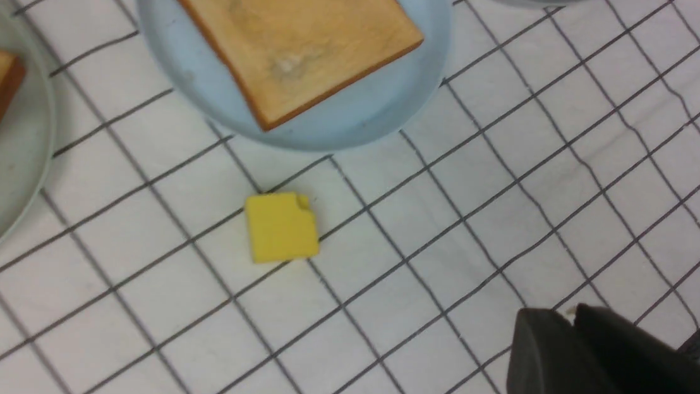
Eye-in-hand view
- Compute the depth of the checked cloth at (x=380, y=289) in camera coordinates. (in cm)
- 33.4 centimeters
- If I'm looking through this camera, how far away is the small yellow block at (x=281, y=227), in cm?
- 29.4 centimeters
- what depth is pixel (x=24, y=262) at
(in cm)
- 29.4 centimeters
